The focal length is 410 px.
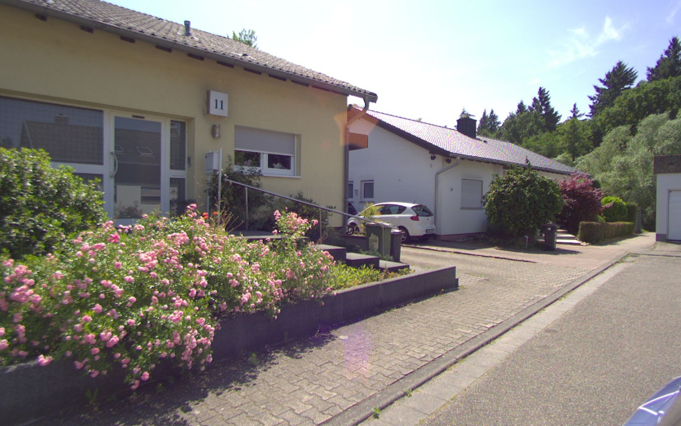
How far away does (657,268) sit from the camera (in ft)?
35.7

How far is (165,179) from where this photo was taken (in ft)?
25.0

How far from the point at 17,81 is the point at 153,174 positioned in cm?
245

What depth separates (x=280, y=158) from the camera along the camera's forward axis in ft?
36.5

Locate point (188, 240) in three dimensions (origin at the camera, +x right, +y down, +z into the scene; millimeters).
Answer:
(-1503, 264, 3970)

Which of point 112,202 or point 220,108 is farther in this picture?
point 220,108

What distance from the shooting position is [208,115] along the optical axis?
780 centimetres

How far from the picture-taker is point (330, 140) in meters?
9.98

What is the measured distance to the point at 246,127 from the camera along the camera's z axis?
28.1 feet

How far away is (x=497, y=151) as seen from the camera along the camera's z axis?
71.8 ft

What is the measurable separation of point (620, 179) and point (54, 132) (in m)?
60.5

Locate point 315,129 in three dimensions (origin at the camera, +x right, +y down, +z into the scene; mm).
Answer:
(-601, -1908, 9598)

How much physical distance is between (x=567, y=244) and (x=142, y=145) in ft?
53.8

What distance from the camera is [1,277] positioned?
3061 millimetres

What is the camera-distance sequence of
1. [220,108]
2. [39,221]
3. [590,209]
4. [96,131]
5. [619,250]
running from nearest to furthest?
[39,221] < [96,131] < [220,108] < [619,250] < [590,209]

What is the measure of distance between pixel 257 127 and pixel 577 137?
8430 cm

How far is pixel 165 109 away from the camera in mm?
7253

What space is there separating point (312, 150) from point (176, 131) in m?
3.08

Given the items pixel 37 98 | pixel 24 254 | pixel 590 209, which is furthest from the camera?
pixel 590 209

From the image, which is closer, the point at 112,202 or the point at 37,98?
the point at 37,98

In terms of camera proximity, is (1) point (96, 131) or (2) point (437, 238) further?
(2) point (437, 238)

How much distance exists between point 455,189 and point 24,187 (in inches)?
654

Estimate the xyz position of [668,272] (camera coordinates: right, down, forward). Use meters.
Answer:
(7.95, 1.39, 10.22)
